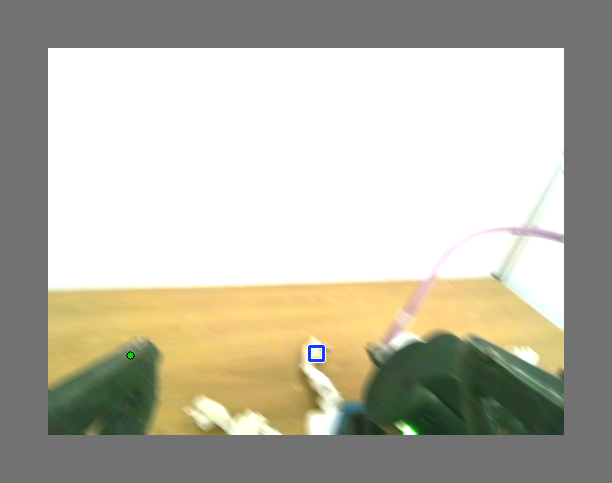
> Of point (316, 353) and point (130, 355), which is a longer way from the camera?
point (316, 353)
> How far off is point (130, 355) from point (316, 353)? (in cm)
around 45.1 cm
